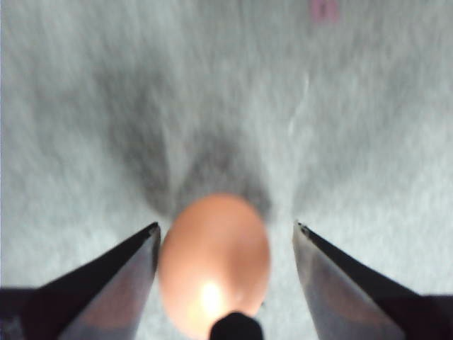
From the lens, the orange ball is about 9.2 cm away.
